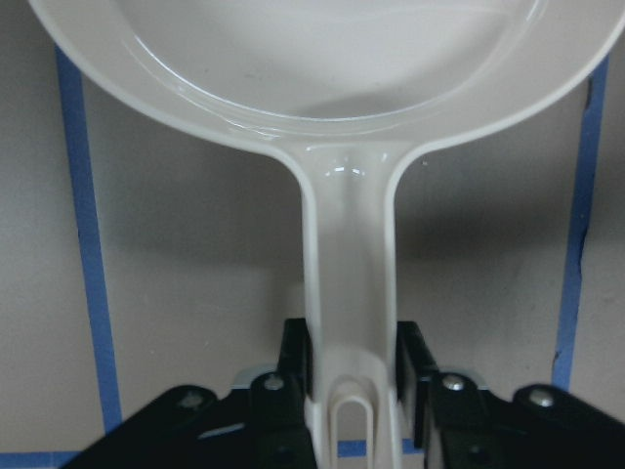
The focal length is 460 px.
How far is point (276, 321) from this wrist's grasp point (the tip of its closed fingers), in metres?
0.078

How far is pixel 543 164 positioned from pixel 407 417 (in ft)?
0.487

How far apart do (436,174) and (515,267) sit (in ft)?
0.207

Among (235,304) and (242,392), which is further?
(235,304)

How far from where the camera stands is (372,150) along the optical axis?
0.525ft

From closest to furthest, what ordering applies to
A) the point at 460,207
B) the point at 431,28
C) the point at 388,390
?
1. the point at 388,390
2. the point at 431,28
3. the point at 460,207

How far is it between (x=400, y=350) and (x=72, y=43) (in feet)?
0.469

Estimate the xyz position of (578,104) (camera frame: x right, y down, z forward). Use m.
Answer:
(0.121, -0.061, 0.214)

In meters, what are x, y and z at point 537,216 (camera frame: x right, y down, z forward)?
(0.107, -0.008, 0.224)

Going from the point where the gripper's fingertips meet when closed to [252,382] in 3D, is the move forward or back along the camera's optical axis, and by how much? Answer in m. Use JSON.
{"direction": "back", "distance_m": 0.048}

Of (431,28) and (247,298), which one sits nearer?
(431,28)

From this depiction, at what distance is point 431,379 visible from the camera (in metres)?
0.114

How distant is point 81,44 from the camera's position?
152 mm

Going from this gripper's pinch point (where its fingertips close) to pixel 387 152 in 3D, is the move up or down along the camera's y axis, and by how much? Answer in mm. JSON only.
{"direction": "up", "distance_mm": 67}

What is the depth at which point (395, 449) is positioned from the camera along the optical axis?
0.162m

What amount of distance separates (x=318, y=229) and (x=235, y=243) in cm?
7.2

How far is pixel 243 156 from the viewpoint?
21.1 centimetres

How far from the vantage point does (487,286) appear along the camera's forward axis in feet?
0.756

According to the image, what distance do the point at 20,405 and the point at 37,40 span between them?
178 mm

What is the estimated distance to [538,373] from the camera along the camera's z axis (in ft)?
0.795

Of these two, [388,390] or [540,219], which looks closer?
[388,390]

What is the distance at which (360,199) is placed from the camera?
162mm

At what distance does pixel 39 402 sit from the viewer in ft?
0.760

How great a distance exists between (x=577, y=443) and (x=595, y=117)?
0.177 meters

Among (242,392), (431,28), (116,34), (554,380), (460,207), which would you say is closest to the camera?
(242,392)

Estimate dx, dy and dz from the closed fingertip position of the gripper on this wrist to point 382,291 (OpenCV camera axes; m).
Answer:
(0.010, -0.018, 0.002)

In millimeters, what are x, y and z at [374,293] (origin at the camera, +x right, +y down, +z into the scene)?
(19, 21, 162)
